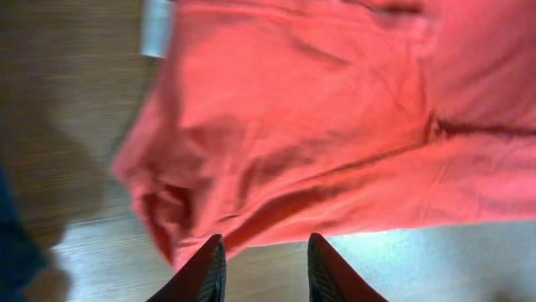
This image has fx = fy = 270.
Input: Say the move that gets the fingers lined up with the navy garment near 21,258.
Output: Shift 161 mm left and 68 mm down.
Input: How far into the scene is the navy garment near 21,258, counting from the camera?
Output: It's roughly 176 mm from the lens.
